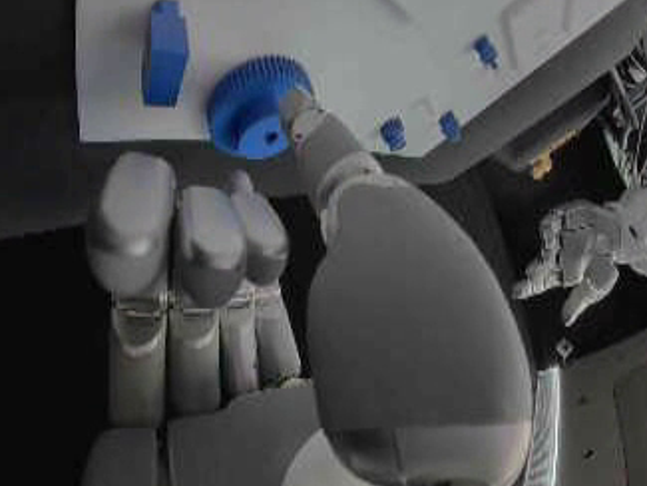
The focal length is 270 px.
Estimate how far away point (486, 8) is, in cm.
12.7
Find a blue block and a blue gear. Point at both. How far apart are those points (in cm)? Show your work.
Blue block: pixel (166, 40), depth ~ 6.8 cm
Blue gear: pixel (241, 108), depth ~ 12.5 cm
Offset in the image plane ~ 1.2 cm
Depth offset = 12.5 - 6.8 = 5.7 cm
Distance = sqrt(offset in the image plane**2 + depth offset**2) = sqrt(1.2**2 + 5.7**2) = 5.8 cm
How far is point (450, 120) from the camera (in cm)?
25.2
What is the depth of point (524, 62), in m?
0.198
